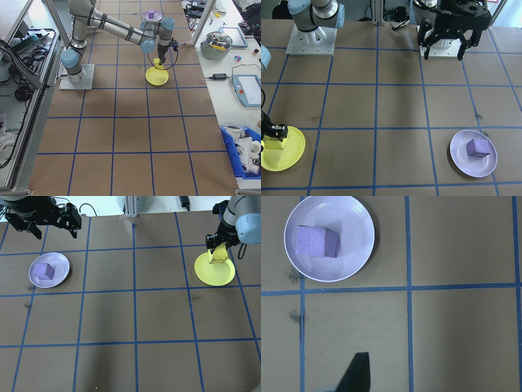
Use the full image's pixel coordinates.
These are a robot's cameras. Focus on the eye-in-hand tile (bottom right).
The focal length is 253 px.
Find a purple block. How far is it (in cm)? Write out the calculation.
Pixel: (317, 241)
Opposite edges: (297, 240), (338, 243)
Apparent span = sqrt((338 - 297)^2 + (243 - 240)^2) = 41 px
True span ≈ 8.3 cm
Depth = focal length * true span / apparent span = 253 * 8.3 / 41 = 51.2 cm
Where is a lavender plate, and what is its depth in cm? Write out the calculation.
Pixel: (355, 228)
Opposite edges: (284, 236), (374, 236)
Apparent span = 374 - 284 = 90 px
True span ≈ 19.7 cm
Depth = focal length * true span / apparent span = 253 * 19.7 / 90 = 55.4 cm
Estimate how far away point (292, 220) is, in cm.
55.5
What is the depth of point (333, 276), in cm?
55.7
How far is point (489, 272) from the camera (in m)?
0.56
